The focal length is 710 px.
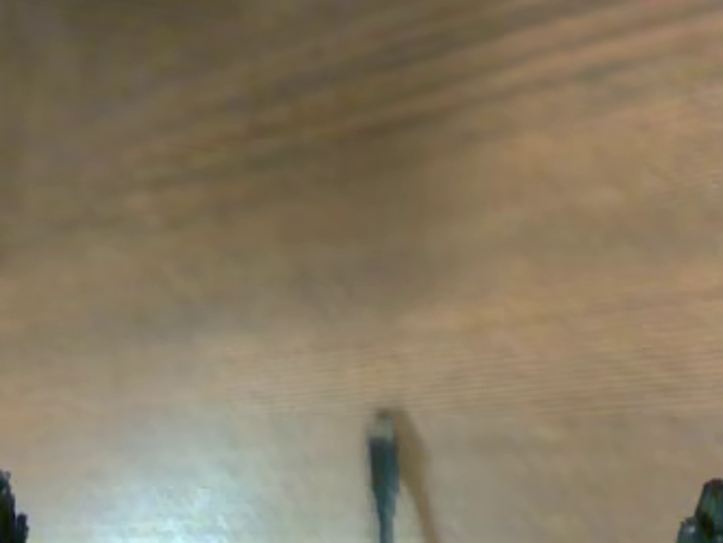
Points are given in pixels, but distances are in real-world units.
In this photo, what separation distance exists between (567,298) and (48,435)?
242mm

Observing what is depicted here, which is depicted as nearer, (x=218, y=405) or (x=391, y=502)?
(x=391, y=502)

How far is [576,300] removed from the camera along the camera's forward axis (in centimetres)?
21.0

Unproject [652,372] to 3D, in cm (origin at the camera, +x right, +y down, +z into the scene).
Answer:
(8.4, 2.9, 20.3)

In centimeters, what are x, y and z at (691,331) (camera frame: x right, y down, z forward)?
(9.2, 1.7, 19.7)

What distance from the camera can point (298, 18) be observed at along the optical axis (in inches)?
9.47

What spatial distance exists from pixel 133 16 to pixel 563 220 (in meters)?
0.184

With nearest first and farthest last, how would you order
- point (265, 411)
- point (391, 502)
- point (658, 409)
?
point (658, 409)
point (391, 502)
point (265, 411)

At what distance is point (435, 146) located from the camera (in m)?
0.224

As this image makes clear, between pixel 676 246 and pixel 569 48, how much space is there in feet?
0.210

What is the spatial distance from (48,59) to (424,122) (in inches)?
6.91

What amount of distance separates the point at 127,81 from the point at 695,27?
8.09 inches

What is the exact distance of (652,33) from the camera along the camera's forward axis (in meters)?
0.192

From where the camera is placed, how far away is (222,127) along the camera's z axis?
26.0cm

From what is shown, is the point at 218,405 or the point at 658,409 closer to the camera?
the point at 658,409

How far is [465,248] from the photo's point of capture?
0.224 m

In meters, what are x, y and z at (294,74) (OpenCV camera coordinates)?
(-0.023, -0.069, 0.244)

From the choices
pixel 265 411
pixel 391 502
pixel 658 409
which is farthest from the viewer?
pixel 265 411

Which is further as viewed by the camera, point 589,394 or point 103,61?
point 103,61

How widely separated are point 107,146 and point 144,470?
13.6cm

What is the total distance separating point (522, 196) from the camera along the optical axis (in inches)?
8.41

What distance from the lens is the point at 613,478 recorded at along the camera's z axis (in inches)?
8.34

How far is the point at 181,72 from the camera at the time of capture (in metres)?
0.266
